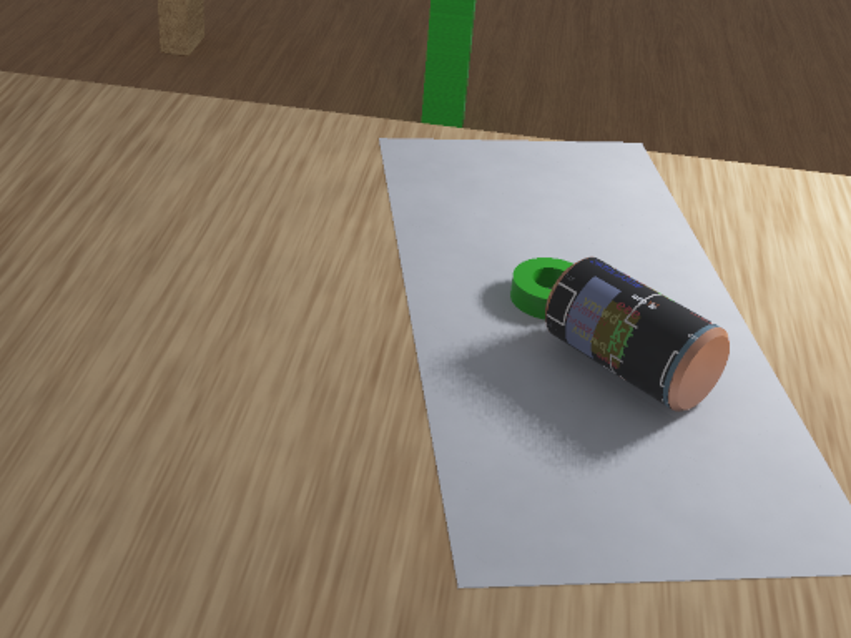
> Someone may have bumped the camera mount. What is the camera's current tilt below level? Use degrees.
34
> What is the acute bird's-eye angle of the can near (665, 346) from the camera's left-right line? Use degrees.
47
